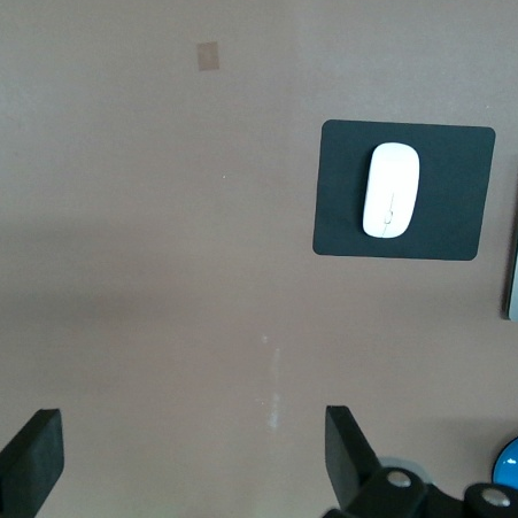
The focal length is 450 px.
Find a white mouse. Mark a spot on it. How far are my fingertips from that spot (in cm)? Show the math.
Where the fingertips would meet: at (196, 415), depth ~ 16.4 cm
White mouse: at (393, 185), depth ~ 51.4 cm
Forward = object depth - fingertip depth = 51.4 - 16.4 = 35.0 cm
Right of the fingertips ~ 20.6 cm
Down from the fingertips ~ -13.4 cm
Total distance = sqrt(forward**2 + right**2 + down**2) = sqrt(35.0**2 + 20.6**2 + (-13.4)**2) = 42.8 cm
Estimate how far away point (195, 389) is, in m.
0.590
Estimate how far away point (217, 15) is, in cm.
49.6
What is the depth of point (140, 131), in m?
0.522
